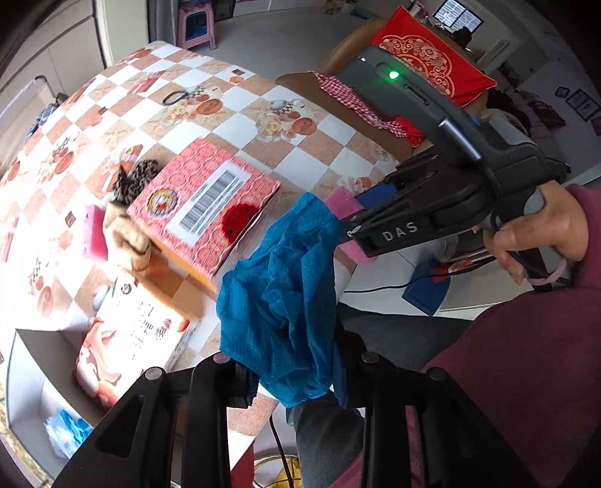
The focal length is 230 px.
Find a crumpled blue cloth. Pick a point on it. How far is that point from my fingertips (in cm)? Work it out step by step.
Where the fingertips would meet: at (294, 316), depth ≈ 13.1 cm
Crumpled blue cloth: at (286, 300), depth ≈ 8.5 cm
Forward = object depth - fingertip depth = 8.5 - 13.1 = -4.6 cm
Right of the fingertips ≈ -0.3 cm
Down from the fingertips ≈ -1.8 cm
Total distance = √(forward² + right² + down²) = √((-4.6)² + (-0.3)² + (-1.8)²) = 4.9 cm
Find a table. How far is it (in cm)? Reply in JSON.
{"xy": [301, 158], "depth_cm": 34.3}
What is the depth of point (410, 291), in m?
0.961
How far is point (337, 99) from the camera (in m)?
0.565
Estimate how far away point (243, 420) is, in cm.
22.7
